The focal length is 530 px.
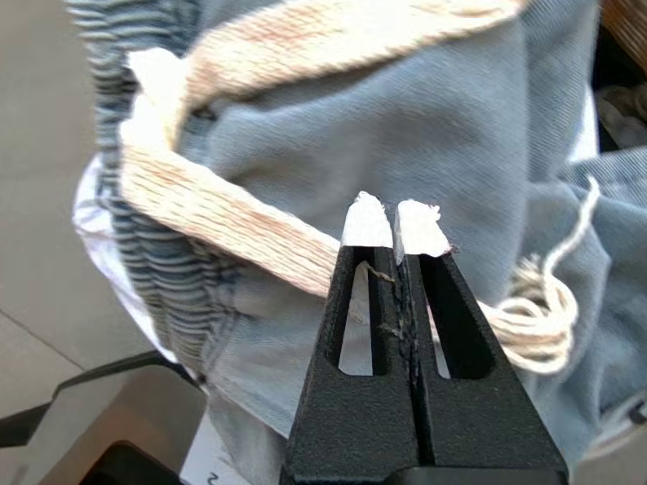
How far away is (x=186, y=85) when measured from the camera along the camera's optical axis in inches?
7.32

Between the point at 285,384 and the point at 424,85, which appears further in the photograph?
the point at 285,384

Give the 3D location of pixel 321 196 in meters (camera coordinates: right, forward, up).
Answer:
(0.000, 0.187, 0.016)

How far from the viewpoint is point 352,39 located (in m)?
0.168

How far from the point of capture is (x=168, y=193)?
7.37 inches

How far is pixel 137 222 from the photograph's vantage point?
211mm

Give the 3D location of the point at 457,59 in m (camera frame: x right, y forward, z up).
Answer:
(0.044, 0.170, 0.060)

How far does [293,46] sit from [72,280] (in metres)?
0.775

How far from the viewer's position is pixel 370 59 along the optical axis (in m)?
0.169

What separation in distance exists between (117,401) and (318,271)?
14.46 inches

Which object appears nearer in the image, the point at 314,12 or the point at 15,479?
the point at 314,12

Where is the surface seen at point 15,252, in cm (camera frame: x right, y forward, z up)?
(-49.5, 86.8, -1.5)

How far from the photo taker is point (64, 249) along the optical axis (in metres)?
0.831

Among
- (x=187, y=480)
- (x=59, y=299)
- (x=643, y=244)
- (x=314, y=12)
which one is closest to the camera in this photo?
(x=314, y=12)

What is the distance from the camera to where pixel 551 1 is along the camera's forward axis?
0.590ft

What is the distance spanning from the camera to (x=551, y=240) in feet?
0.689

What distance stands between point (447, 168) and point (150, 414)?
39.4 centimetres

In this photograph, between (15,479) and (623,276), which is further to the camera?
(15,479)

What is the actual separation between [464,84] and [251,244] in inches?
3.60

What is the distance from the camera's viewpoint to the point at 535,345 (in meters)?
0.199

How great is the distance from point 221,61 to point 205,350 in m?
0.132

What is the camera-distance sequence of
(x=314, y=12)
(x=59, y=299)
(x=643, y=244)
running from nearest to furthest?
(x=314, y=12)
(x=643, y=244)
(x=59, y=299)

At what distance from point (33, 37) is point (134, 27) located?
0.733m
